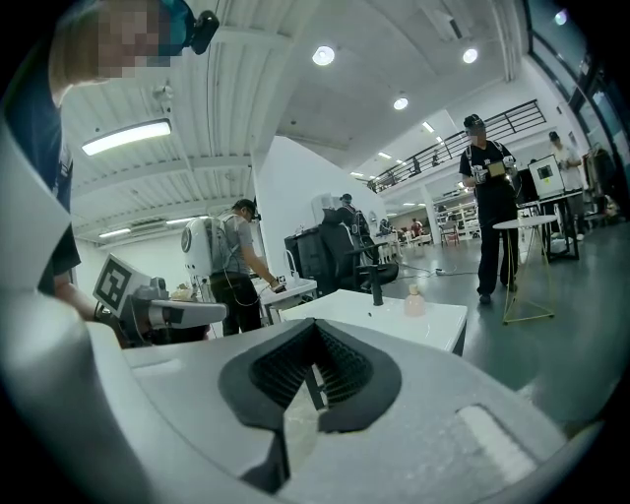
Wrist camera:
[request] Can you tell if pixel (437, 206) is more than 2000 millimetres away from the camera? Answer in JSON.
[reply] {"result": true}
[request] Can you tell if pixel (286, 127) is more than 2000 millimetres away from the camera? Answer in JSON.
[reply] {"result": true}
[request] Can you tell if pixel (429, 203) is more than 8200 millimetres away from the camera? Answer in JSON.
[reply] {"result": false}
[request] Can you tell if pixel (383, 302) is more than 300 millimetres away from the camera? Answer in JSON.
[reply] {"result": true}
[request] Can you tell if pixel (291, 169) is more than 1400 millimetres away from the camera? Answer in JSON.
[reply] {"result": true}
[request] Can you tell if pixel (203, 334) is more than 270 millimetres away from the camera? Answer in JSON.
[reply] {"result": false}
